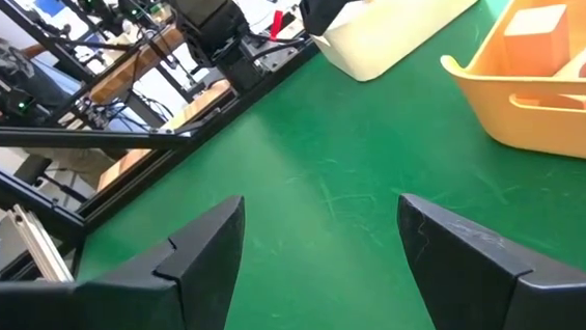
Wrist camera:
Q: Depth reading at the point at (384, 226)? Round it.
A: 0.26 metres
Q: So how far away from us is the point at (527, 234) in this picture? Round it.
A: 0.20 metres
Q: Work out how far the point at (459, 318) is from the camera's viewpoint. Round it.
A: 0.08 metres
